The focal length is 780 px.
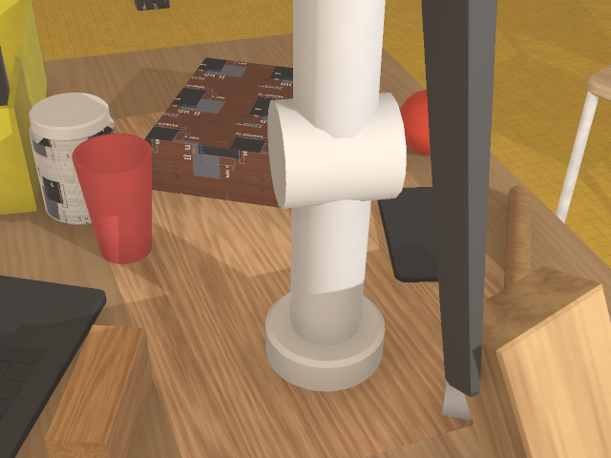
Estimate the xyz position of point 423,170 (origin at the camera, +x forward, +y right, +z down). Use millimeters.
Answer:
(904, 137, -68)

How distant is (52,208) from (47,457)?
292mm

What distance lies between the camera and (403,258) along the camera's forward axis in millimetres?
758

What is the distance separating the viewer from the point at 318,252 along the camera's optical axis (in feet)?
1.868

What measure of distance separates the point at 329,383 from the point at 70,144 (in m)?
0.337

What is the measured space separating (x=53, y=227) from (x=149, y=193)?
137 mm

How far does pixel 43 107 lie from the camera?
2.508ft

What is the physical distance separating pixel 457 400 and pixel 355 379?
0.083 meters

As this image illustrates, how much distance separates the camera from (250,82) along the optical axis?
92.8 cm

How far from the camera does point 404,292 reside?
0.730m

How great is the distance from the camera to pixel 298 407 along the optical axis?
61.8 cm

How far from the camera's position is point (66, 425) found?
1.728 ft

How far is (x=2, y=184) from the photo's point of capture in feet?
2.614

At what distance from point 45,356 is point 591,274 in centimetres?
50.9

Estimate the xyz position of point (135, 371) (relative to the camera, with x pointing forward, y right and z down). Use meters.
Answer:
(0.578, -0.125, 0.105)

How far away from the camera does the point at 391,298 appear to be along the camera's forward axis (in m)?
0.724

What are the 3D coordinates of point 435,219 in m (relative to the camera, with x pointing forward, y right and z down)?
(0.224, 0.038, -0.003)
